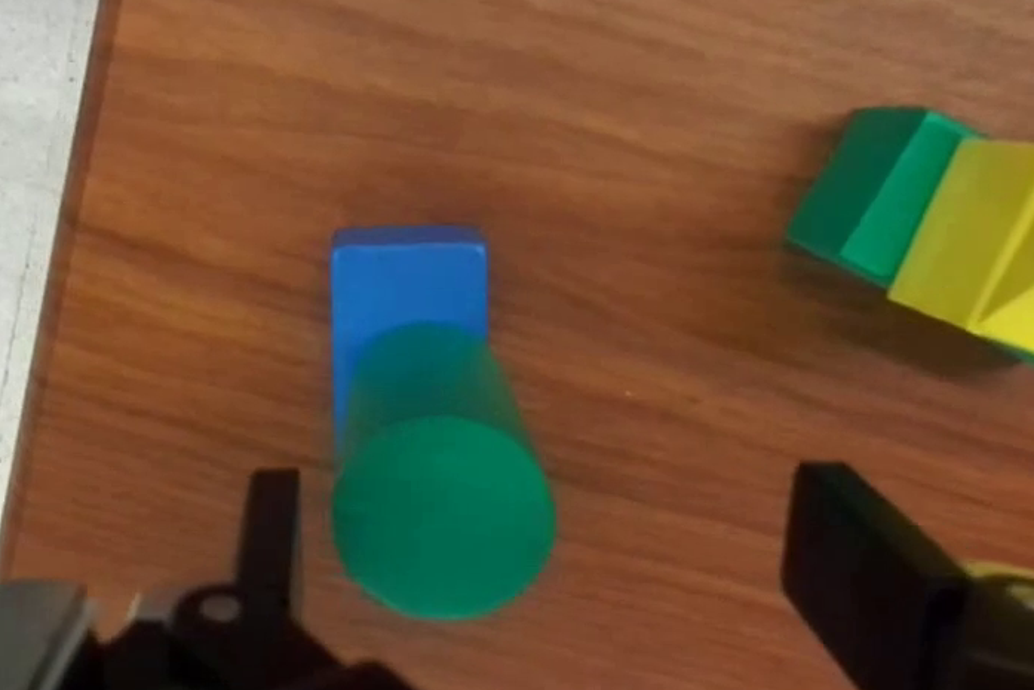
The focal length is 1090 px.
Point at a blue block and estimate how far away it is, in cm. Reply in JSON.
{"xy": [408, 270], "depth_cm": 19.2}
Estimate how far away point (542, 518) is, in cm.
13.7
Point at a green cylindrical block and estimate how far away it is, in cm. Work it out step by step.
Pixel: (441, 493)
Endpoints: (340, 471), (542, 471)
Size in pixels = 542 - 340 = 202 px
Physical size: about 2.5 cm
Distance = focal length * physical size / size in pixels = 1090 * 2.5 / 202 = 13.5 cm
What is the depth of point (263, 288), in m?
0.226
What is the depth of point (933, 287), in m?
0.175
